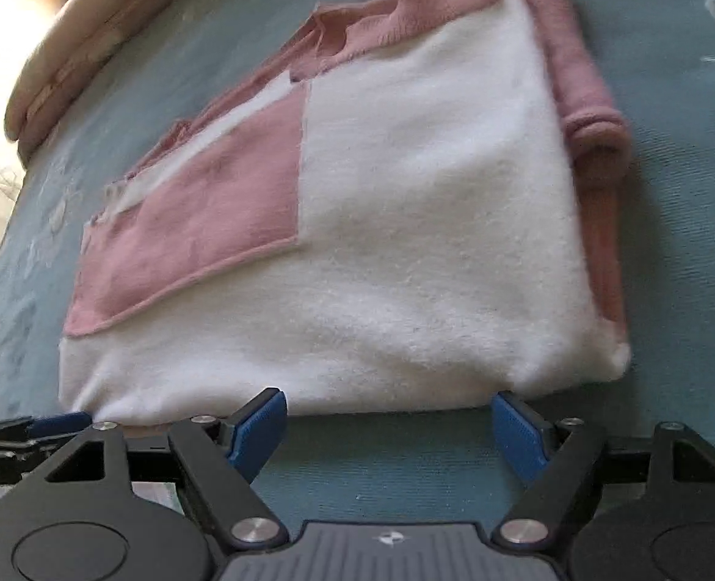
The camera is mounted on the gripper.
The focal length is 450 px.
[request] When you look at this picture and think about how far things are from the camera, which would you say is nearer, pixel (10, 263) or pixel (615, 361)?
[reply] pixel (615, 361)
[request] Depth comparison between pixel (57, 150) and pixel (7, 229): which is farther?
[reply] pixel (7, 229)
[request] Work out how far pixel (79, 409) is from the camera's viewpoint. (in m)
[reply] 0.352 m
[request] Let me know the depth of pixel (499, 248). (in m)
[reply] 0.167 m
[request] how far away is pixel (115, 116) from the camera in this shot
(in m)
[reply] 0.599 m
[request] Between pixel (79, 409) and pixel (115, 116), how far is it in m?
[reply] 0.463 m
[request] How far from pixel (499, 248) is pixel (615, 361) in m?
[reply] 0.061 m
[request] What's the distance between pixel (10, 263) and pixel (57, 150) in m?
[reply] 0.270 m
